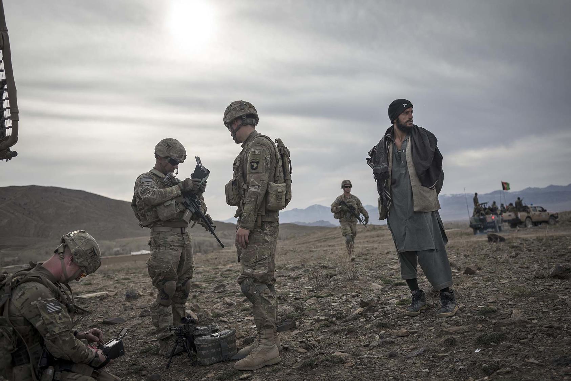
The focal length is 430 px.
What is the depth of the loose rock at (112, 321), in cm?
678.5
